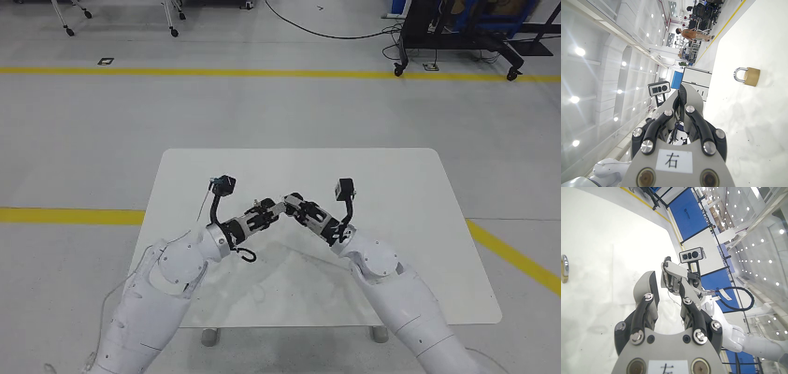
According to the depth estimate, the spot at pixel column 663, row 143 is 0.06 m from the camera.
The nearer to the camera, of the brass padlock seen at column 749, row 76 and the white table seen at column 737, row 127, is the brass padlock.
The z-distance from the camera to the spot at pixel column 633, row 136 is 0.07 m.
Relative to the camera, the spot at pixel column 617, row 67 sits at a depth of 3.34 m.
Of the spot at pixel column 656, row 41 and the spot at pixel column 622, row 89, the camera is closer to the spot at pixel column 622, row 89.
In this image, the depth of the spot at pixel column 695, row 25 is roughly 3.81 m.
